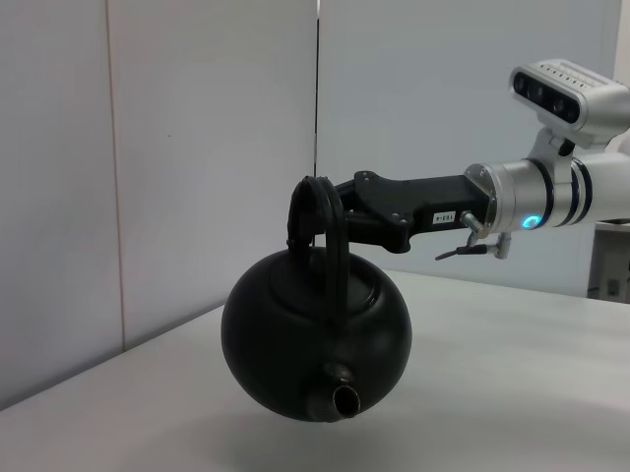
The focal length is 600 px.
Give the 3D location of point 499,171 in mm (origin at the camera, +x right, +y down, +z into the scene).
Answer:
(142, -50, 449)

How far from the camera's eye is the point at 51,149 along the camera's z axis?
0.508 m

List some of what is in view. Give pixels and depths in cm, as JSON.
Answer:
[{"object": "pale panelled wall", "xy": [196, 148], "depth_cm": 67.5}, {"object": "teapot", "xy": [295, 335], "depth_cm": 36.0}, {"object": "handle", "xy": [336, 265], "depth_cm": 35.6}]

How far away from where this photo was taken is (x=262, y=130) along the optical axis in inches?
31.18

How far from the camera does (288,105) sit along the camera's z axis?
0.844 meters

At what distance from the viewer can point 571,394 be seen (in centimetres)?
52.5

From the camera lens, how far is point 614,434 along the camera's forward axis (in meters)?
0.461

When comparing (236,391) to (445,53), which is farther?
(445,53)

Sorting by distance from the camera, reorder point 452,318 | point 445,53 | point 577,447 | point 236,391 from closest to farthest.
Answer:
point 577,447 → point 236,391 → point 452,318 → point 445,53

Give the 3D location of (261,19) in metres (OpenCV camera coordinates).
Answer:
(-0.059, -0.277, 0.759)

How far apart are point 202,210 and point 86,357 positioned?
0.212 m

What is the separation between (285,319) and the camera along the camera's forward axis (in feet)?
1.198

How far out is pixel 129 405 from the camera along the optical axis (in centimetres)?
49.6

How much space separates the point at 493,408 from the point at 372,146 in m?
0.491

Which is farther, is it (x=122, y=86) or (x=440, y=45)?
(x=440, y=45)

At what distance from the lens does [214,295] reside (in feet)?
2.430

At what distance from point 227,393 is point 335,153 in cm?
49.9

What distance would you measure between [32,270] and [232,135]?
1.007 ft
